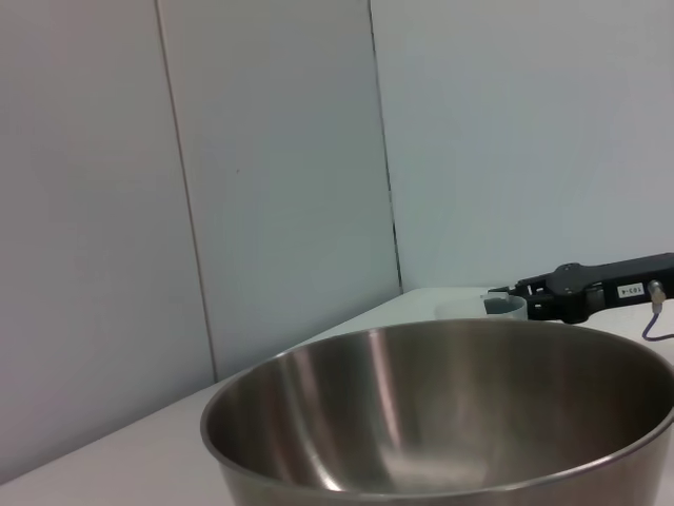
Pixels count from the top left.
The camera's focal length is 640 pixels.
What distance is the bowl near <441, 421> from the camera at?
390 millimetres
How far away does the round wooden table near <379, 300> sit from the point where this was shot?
Not in frame
